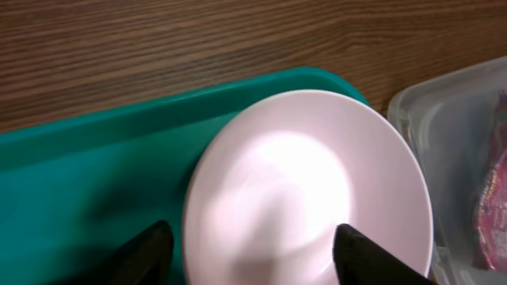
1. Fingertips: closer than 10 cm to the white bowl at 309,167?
yes
